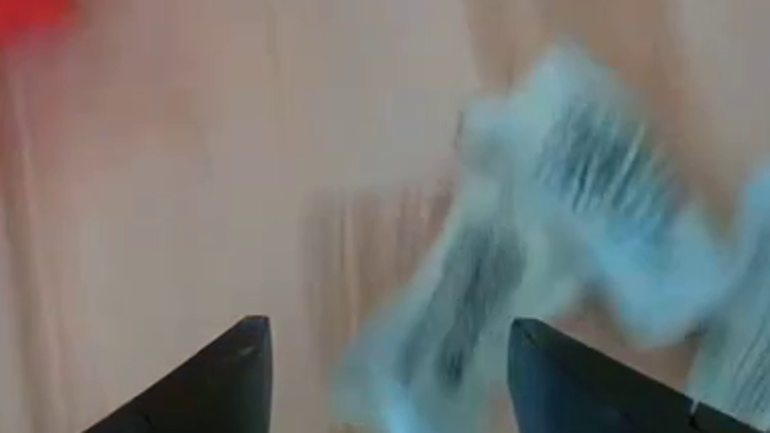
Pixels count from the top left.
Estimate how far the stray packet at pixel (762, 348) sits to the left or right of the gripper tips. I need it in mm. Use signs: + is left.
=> -68
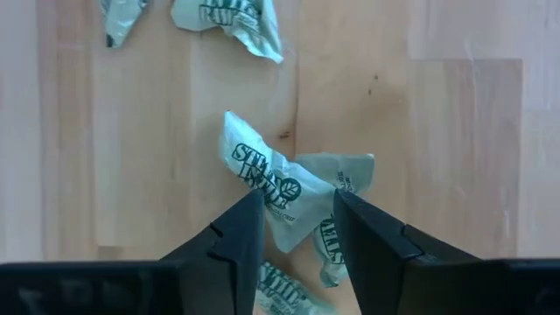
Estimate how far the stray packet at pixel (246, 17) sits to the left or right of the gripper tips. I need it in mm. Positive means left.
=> 22
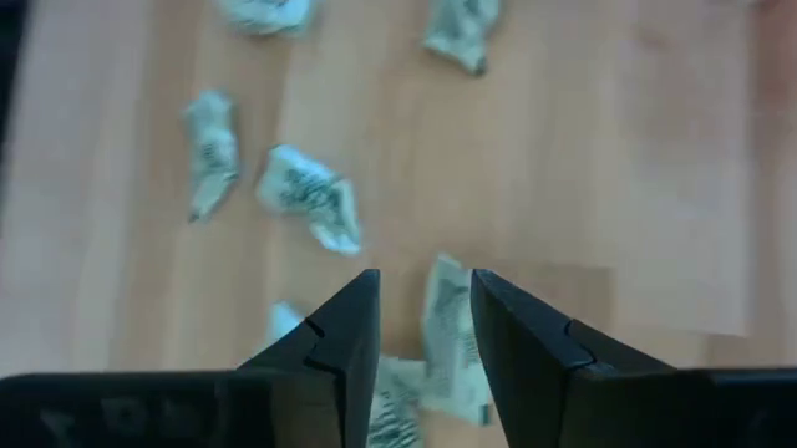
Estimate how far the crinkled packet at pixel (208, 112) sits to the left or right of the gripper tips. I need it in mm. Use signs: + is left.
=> 88
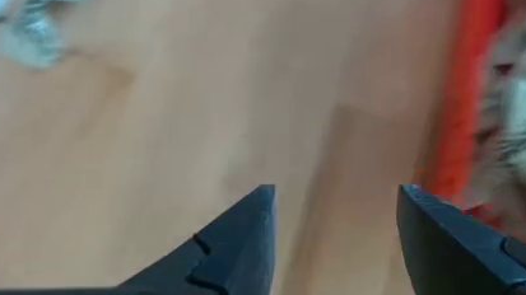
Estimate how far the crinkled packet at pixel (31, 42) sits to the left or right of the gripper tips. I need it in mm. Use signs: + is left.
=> 127
